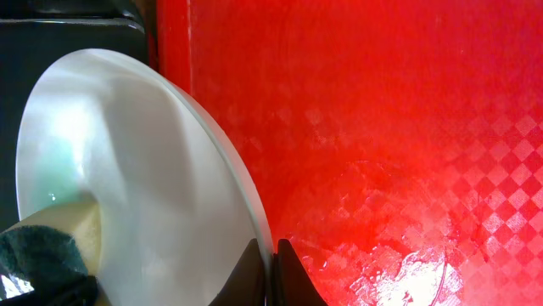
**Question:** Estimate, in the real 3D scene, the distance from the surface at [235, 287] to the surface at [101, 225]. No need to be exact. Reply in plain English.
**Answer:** Close to 13 centimeters.

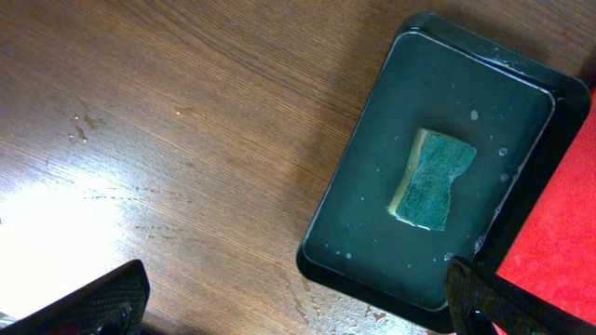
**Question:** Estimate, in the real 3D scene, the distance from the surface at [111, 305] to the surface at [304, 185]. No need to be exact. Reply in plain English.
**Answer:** Close to 26 centimeters.

